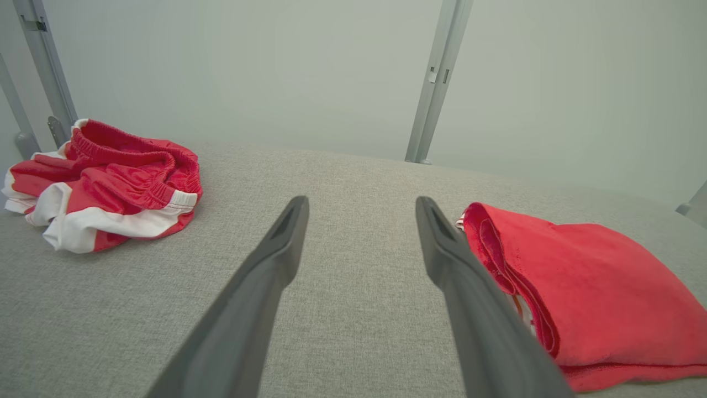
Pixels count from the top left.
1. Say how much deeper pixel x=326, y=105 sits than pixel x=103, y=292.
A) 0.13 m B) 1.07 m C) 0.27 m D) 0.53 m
D
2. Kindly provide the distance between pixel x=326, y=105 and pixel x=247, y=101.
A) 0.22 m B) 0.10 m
A
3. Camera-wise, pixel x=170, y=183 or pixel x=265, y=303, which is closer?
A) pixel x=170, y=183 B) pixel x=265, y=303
B
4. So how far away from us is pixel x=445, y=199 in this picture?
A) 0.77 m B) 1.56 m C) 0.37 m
C
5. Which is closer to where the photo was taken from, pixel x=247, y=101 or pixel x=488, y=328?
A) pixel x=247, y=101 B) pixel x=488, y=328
B
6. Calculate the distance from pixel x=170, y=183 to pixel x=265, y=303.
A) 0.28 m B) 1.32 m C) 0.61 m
A
